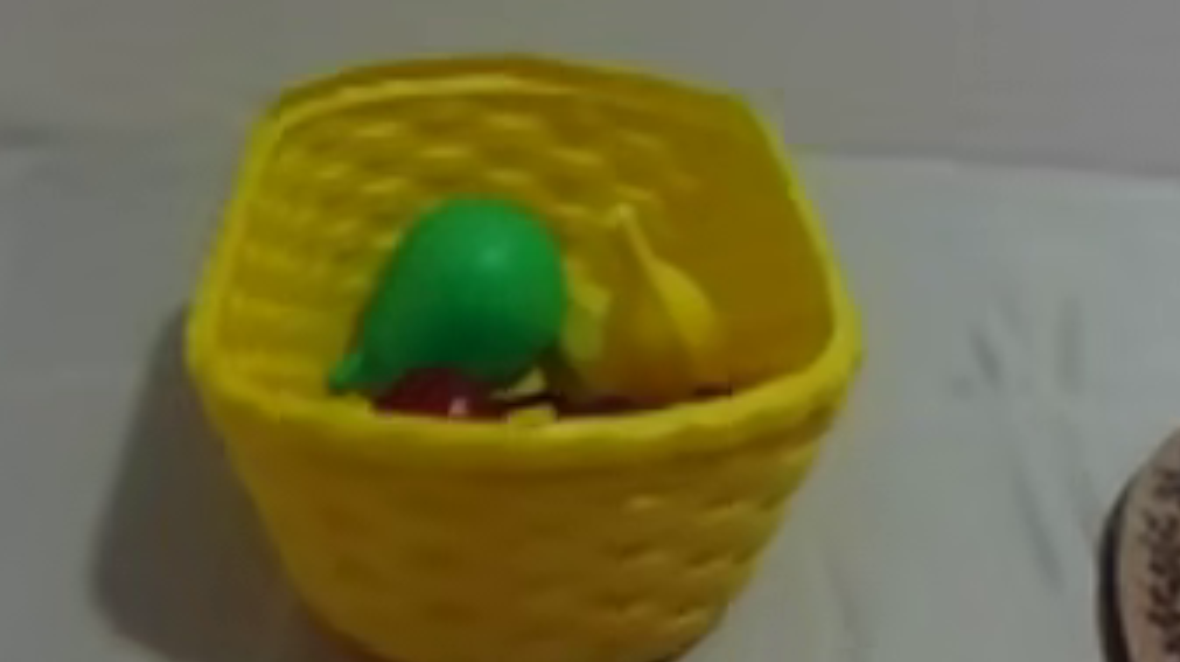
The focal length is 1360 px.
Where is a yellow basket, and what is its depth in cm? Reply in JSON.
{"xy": [505, 541], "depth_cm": 34.8}
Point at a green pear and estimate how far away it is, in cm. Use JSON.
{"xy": [463, 295], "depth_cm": 46.6}
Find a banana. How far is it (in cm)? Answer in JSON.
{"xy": [653, 313], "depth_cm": 47.3}
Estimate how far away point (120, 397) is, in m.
0.521
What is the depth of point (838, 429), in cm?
50.3
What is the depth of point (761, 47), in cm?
67.1
